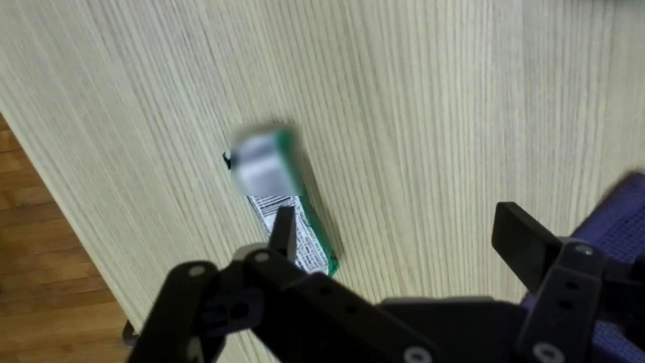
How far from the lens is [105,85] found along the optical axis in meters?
0.249

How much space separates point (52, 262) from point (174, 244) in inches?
48.54

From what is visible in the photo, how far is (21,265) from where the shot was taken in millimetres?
1239

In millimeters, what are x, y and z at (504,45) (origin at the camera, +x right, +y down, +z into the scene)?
(113, -84, 234)

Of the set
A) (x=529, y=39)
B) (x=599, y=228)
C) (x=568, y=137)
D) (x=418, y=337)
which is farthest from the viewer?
(x=599, y=228)

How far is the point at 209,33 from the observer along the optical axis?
0.233 meters

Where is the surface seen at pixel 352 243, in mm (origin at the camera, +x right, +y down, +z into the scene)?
(22, 54, 300)

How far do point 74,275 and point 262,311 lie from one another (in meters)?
1.441

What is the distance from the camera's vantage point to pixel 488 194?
10.98 inches

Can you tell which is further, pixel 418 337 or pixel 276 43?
pixel 276 43

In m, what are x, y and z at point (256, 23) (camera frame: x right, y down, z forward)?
(-0.043, -0.096, 0.231)

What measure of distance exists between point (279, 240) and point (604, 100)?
24.7 cm

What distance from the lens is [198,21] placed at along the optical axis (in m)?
0.231

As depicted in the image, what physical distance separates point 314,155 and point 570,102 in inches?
7.00

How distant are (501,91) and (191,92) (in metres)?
0.209

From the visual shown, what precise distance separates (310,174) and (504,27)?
15.9 cm

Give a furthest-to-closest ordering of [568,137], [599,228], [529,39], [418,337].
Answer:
1. [599,228]
2. [568,137]
3. [529,39]
4. [418,337]

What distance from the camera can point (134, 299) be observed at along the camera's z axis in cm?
33.1

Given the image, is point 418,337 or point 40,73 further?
point 40,73

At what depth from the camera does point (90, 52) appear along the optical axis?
0.240 meters

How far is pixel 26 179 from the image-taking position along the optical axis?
1094 mm

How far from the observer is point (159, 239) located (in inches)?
11.89
